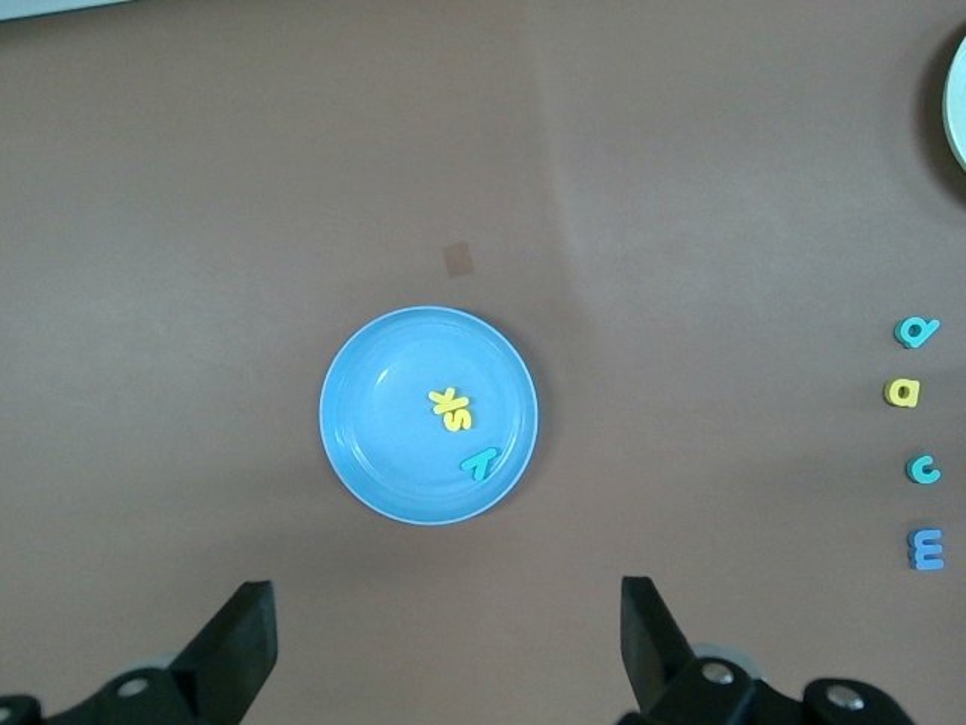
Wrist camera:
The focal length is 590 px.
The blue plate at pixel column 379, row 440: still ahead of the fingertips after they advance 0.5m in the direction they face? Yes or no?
no
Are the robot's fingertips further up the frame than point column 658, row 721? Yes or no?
Yes.
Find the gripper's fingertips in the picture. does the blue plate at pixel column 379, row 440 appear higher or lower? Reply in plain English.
In the picture, the blue plate at pixel column 379, row 440 appears higher than the gripper's fingertips.
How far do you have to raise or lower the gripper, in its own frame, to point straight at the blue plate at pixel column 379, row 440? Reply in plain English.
Move the gripper 0.038m down.
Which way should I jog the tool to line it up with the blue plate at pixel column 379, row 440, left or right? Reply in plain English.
Pretty sure it's left.
